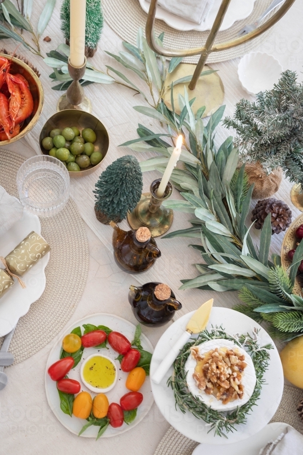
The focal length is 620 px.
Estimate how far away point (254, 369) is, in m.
1.026
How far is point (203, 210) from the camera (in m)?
1.133
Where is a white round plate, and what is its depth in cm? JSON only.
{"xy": [188, 418], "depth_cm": 103.7}
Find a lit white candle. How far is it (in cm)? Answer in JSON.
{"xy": [170, 167], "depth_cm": 100.7}
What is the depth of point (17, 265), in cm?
109.3
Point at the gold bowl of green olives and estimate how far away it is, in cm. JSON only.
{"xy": [75, 141], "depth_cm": 117.5}
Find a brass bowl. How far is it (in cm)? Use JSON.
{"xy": [81, 124], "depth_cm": 120.5}
